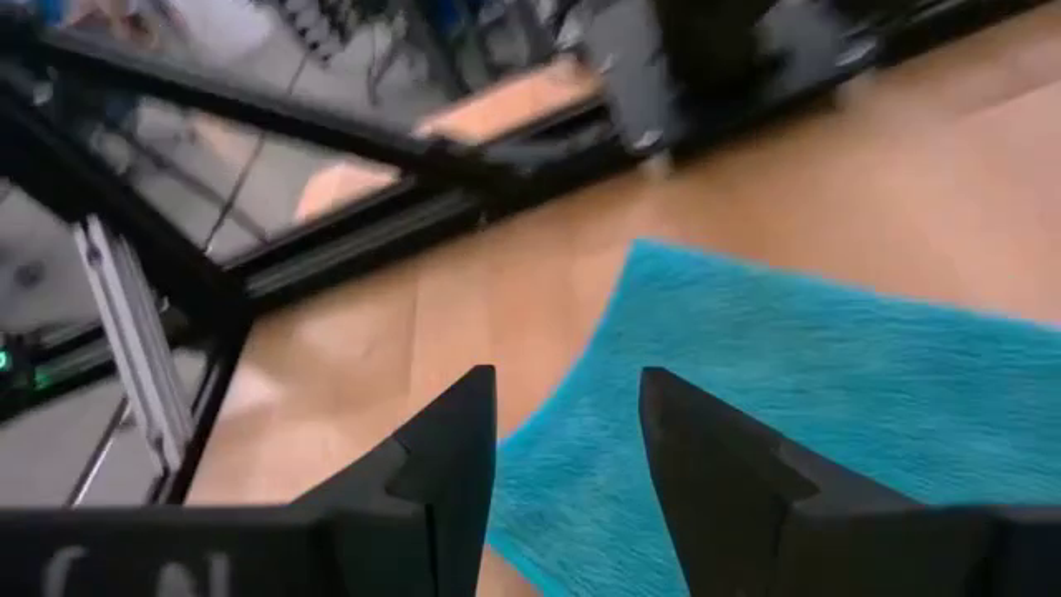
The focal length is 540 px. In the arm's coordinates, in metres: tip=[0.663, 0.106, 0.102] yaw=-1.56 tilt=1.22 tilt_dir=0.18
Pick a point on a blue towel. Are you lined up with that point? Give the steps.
Blue towel: pixel (912, 387)
Going straight down, the gripper lands at: (700, 567)
Gap right in the image ≈ 0.083 m
Gap up in the image ≈ 0.046 m
Image right, in the arm's axes = (cos(yaw), sin(yaw)) = (cos(-1.56), sin(-1.56)) = (0.011, -1.000)
Image up, in the arm's axes = (-sin(yaw), cos(yaw)) = (1.000, 0.011)
Move = gap right * image right + gap up * image up = 0.083 * (0.011, -1.000) + 0.046 * (1.000, 0.011) = (0.047, -0.082) m
New position = tip + move = (0.663, 0.106) + (0.047, -0.082) = (0.710, 0.024) m
Distance to move = sqrt(0.047^2 + (-0.082)^2) = 0.095 m
Lined up (within 0.02 m)? 0.095 >= 0.02, so no
